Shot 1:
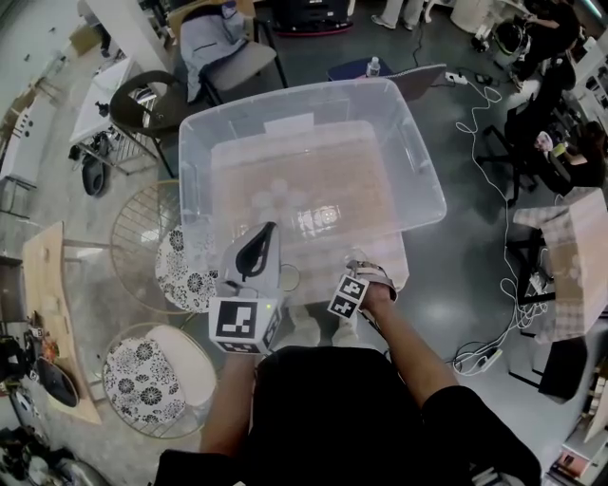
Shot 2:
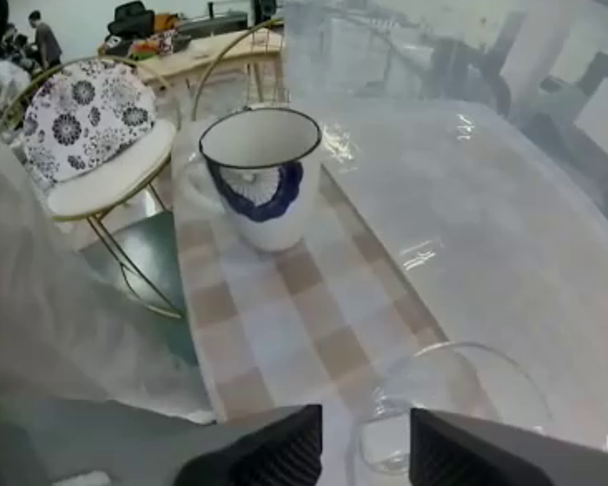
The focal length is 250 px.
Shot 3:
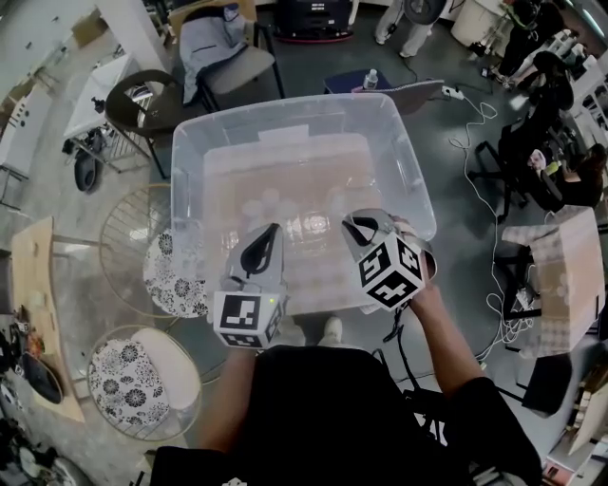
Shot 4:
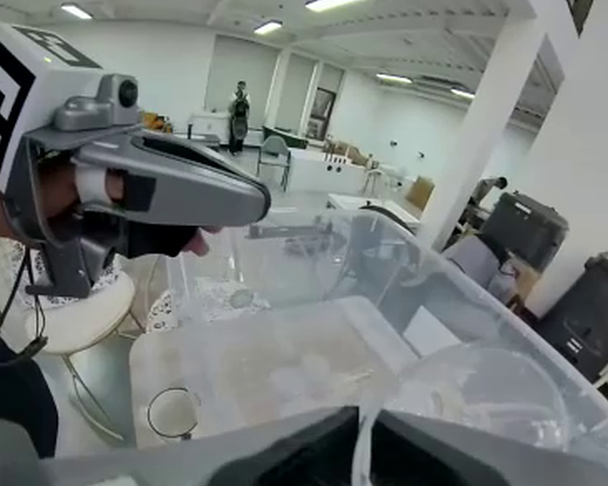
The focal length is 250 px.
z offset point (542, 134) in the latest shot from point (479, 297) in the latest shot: 129.3 centimeters
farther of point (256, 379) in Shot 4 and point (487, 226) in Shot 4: Point (487, 226) in Shot 4
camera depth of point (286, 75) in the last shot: 549.8 centimeters
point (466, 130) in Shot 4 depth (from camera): 158.0 centimeters
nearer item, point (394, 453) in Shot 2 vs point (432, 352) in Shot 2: Point (394, 453) in Shot 2
